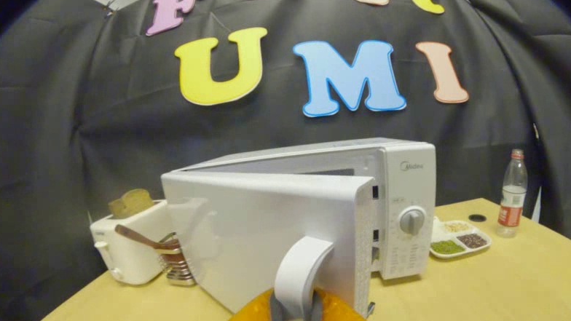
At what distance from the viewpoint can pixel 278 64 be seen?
2.493ft

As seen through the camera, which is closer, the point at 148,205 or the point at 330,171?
the point at 330,171

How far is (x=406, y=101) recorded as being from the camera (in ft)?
2.427

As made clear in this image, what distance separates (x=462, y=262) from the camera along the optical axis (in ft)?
1.104

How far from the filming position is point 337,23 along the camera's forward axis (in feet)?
2.468

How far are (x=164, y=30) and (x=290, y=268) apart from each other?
1.142m

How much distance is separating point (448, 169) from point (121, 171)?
1.259 m

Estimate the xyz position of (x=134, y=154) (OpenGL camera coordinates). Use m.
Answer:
(-0.581, 0.042, -0.763)

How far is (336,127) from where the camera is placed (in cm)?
75.8

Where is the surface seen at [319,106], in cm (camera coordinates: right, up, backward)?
(11.1, 20.5, -75.3)

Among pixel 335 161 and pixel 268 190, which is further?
pixel 335 161

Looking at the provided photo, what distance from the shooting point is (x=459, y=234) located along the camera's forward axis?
432 mm

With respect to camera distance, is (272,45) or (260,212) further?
(272,45)

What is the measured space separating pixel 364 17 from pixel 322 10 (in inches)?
6.78

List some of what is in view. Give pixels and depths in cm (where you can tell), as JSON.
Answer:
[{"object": "plastic bottle", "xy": [512, 195]}, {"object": "white microwave", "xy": [403, 209], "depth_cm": 31.4}, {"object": "white toaster", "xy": [130, 253], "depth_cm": 39.4}, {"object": "white compartment tray", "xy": [459, 239], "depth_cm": 40.9}]

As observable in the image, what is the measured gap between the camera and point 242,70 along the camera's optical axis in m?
0.758

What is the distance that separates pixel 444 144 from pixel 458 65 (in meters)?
0.423

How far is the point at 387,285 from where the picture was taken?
1.105 ft
